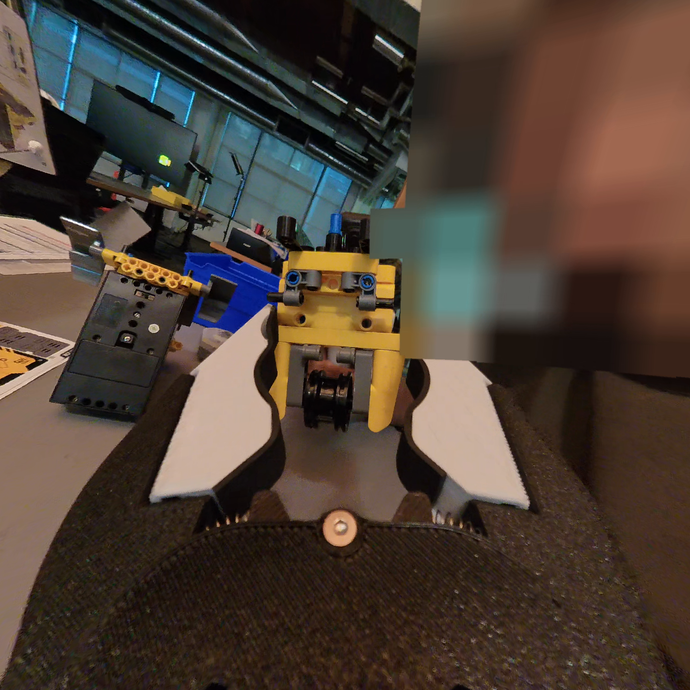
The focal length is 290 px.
Give me the depth of the spot at pixel [97, 117]. [centimeters] Leave out the unit.
=> 395.9
What margin of depth does the spot at pixel [143, 349] have over the spot at pixel [536, 468], in centimeters? Leave out the unit.
=> 16.4
Is the spot at pixel [673, 534] less than 8.6 cm out from the lens?
=> No
